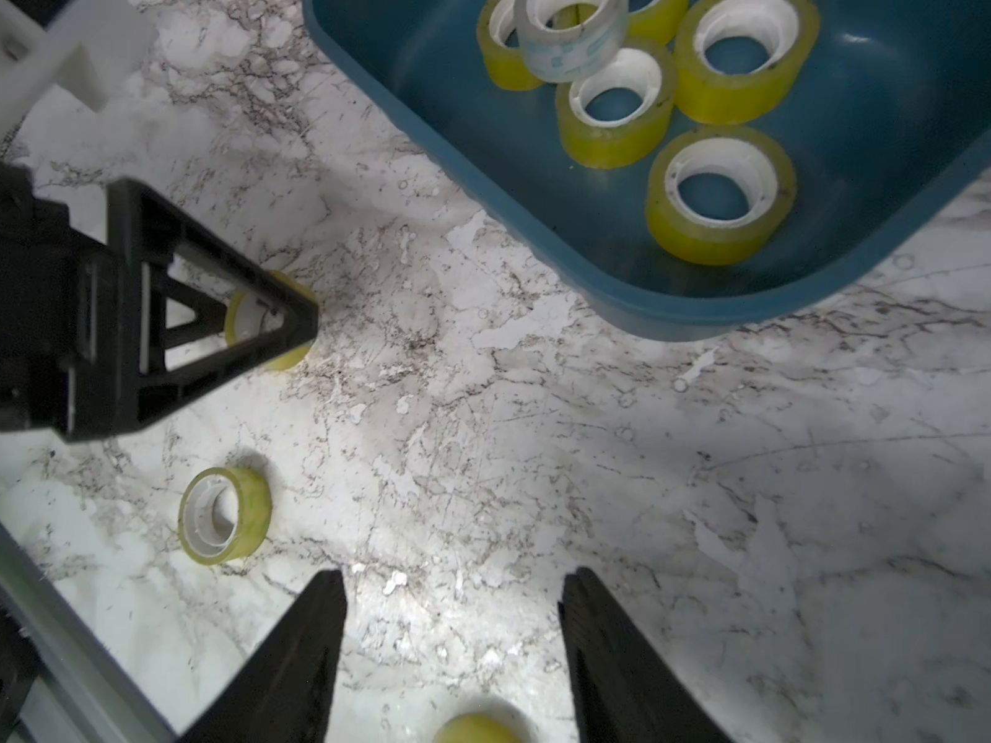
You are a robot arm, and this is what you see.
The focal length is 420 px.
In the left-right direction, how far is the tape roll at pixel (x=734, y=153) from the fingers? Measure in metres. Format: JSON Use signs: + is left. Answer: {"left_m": -0.105}
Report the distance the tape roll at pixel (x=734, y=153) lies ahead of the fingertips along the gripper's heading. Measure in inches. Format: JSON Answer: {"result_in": 4.5}
